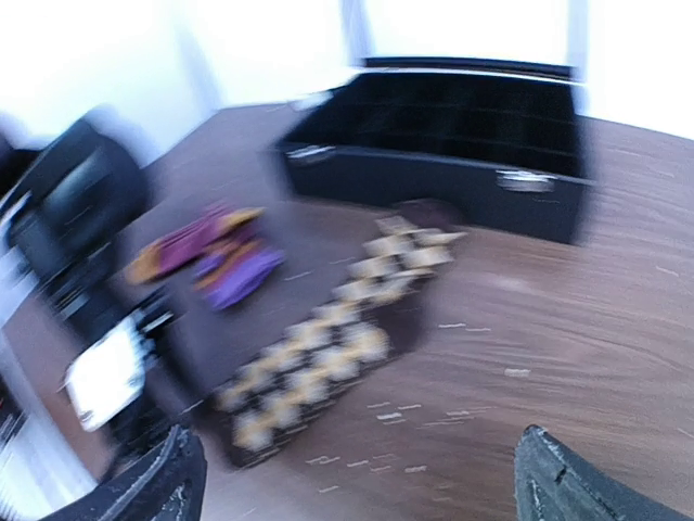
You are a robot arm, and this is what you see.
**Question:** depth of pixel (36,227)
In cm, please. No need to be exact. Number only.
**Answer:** 16

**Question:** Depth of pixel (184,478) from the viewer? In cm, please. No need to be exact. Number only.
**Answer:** 8

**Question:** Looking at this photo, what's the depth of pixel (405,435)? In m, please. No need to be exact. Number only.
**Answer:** 0.24

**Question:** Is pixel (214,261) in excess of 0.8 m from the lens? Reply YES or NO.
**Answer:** NO

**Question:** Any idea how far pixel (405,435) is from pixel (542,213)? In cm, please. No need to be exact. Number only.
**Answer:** 23

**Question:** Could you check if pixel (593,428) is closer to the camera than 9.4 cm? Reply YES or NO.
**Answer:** NO

